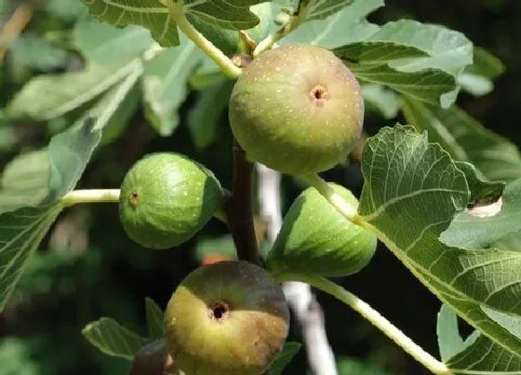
[INFO] distant one of the shaded leaf at column 86, row 78, the fig at column 297, row 109: The shaded leaf.
[INFO] depth of the sunlit leaf at column 407, row 81: 0.595 m.
[INFO] pixel column 184, row 179 distance from lens: 0.543 m.
[INFO] farther one between the lobed green leaf at column 168, row 85 and the fig stem at column 242, row 208: The lobed green leaf.
[INFO] Distance (the shaded leaf at column 86, row 78, the sunlit leaf at column 407, row 81): 0.261 m.
